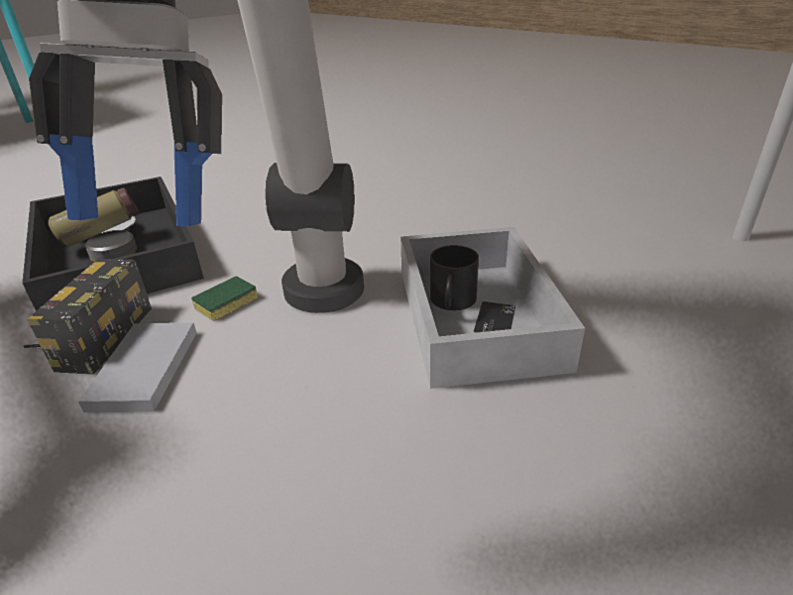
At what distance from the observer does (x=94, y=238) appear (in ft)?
3.387

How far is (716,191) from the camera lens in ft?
3.974

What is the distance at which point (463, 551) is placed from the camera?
0.513m

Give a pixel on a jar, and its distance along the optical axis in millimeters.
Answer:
[108,213], 1025 millimeters

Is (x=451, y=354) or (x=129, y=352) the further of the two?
(x=129, y=352)

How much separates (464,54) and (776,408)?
264.0 cm

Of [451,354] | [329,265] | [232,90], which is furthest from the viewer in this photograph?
[232,90]

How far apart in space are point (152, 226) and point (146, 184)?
0.110 m

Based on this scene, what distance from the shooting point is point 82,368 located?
2.448 feet

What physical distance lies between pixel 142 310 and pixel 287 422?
1.198 ft

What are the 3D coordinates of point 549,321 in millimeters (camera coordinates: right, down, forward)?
(220, 35, 766)

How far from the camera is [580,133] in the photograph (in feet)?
5.295

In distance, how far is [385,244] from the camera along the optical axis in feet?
3.451

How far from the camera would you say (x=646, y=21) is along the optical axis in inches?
117.55

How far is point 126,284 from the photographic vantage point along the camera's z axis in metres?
0.816

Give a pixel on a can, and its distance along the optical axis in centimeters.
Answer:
(111, 245), 100.5 centimeters

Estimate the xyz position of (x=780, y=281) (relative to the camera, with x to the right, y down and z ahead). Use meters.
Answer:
(0.644, -0.027, 0.892)

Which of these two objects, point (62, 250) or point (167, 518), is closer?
point (167, 518)

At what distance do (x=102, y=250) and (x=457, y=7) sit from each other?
364.0 centimetres
